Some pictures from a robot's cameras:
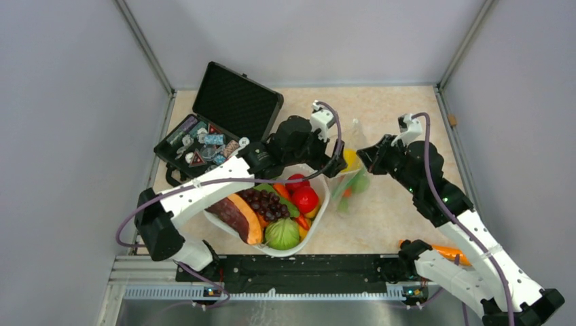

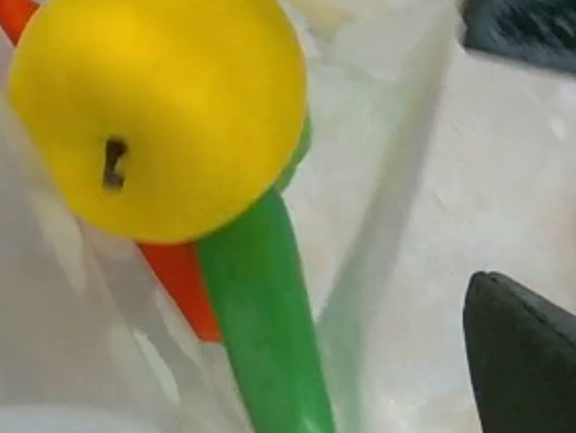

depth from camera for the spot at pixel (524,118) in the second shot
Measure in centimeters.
Judging by eye, the spot at pixel (524,118) in the second shot is 47.3 cm from the camera.
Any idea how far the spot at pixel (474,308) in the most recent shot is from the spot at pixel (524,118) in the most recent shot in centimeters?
distance from the spot at pixel (474,308) in the most recent shot to the spot at pixel (524,118) in the most recent shot is roughly 34.4 cm
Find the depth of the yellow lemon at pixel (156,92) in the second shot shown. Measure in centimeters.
In camera coordinates, the yellow lemon at pixel (156,92) in the second shot shown has a depth of 19.7 cm.
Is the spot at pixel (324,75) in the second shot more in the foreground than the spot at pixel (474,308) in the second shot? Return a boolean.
False
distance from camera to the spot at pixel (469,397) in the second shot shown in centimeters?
The z-distance from the camera to the spot at pixel (469,397) in the second shot shown is 43.5 cm.
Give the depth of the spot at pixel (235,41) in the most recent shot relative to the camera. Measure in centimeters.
The camera sees the spot at pixel (235,41) in the most recent shot at a depth of 20.4 cm.
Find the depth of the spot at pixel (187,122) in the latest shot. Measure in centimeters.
Seen from the camera, the spot at pixel (187,122) in the latest shot lies at a depth of 20.0 cm.
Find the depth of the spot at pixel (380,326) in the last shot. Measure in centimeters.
The distance from the camera to the spot at pixel (380,326) in the last shot is 42.5 cm.
